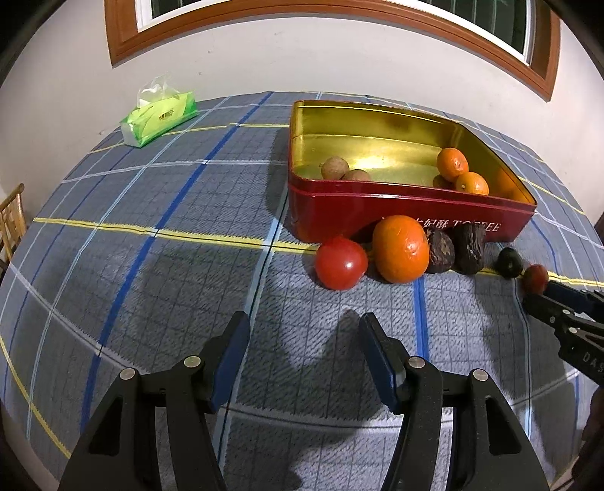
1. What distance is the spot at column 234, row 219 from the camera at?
Looking through the camera, the spot at column 234, row 219 is about 0.178 meters away.
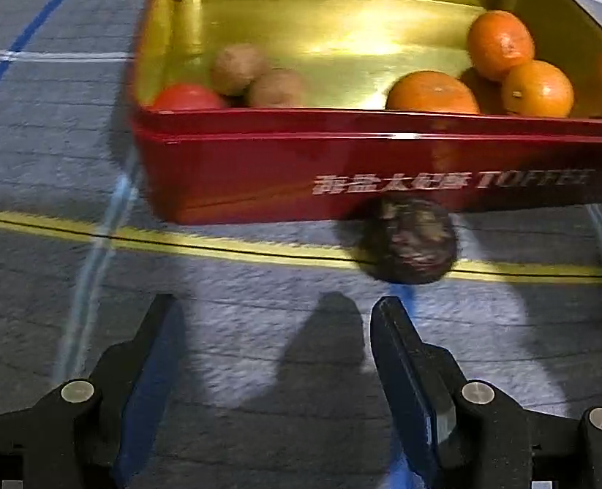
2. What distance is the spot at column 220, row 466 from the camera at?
Looking through the camera, the spot at column 220, row 466 is about 0.116 meters away.
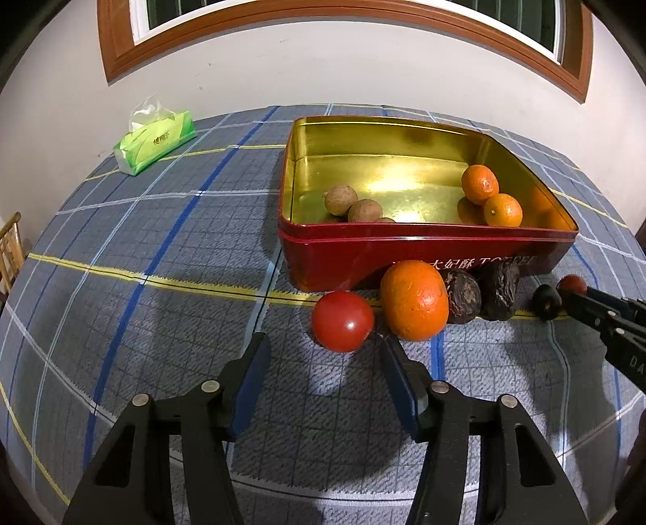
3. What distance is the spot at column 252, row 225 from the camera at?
Looking through the camera, the spot at column 252, row 225 is about 0.189 meters away.
